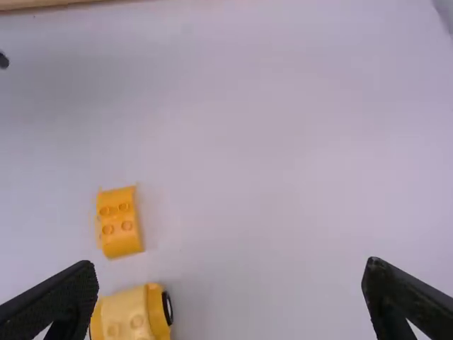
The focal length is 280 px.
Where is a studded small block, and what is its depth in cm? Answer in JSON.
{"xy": [121, 220], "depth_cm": 24.0}
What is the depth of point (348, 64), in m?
0.34
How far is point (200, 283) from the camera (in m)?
0.25
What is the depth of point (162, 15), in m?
0.33
